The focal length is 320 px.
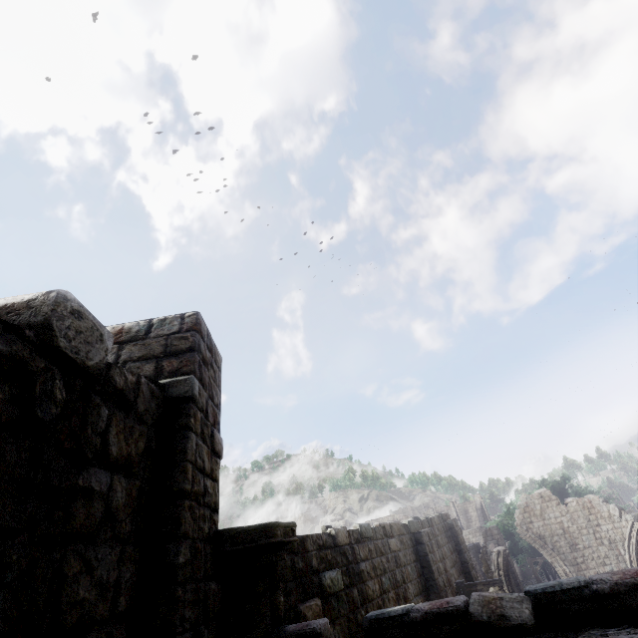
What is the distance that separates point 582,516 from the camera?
55.7ft

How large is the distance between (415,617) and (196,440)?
292 centimetres

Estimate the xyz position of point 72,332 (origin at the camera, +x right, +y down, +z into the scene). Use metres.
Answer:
(-1.73, 0.09, 2.24)

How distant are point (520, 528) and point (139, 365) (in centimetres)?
2253

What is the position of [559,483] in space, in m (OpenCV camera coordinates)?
(37.22, 25.50, 49.31)

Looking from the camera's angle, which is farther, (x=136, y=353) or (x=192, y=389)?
(x=136, y=353)

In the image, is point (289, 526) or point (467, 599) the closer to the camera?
point (467, 599)

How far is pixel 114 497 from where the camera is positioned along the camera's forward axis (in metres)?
2.49

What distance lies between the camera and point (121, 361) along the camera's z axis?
402 cm

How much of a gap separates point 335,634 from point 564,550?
1714cm

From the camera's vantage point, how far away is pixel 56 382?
6.82 ft

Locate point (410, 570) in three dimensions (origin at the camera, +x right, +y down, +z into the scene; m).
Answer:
(3.06, 8.45, 10.71)

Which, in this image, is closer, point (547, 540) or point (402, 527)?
point (402, 527)

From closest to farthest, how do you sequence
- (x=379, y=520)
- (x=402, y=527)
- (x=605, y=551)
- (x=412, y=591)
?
(x=412, y=591)
(x=402, y=527)
(x=605, y=551)
(x=379, y=520)

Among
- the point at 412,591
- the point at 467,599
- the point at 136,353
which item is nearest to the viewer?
the point at 467,599

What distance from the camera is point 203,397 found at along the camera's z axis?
415 centimetres

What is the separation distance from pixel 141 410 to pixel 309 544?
20.4 feet

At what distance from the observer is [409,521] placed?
12.1 metres

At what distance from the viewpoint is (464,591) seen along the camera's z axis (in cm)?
1089

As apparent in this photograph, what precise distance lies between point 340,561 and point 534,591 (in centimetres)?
628

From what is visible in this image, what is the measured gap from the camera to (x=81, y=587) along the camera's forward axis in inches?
80.3

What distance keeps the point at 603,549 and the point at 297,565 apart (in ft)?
61.3

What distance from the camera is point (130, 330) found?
4289 millimetres
